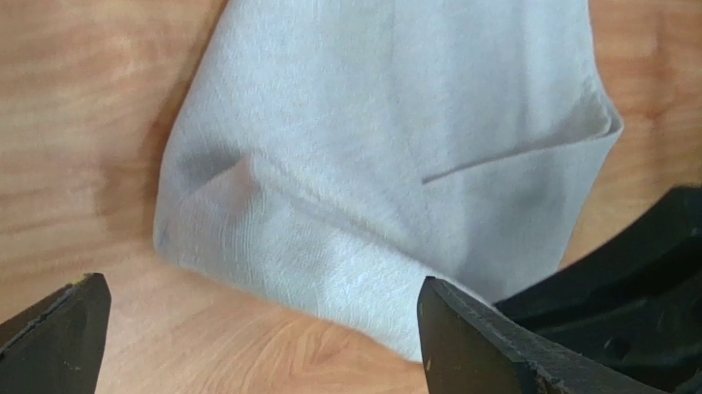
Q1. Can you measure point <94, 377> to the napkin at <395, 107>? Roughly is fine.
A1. roughly 180 millimeters

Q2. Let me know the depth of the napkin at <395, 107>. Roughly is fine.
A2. roughly 275 millimeters

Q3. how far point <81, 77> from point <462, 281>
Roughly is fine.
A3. roughly 198 millimeters

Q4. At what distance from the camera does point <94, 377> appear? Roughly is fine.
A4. roughly 132 millimeters

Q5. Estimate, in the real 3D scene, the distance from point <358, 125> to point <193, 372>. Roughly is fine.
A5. roughly 117 millimeters

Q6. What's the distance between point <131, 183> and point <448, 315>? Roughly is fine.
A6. roughly 116 millimeters

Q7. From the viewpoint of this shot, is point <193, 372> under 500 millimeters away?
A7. yes

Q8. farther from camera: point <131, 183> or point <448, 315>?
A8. point <131, 183>

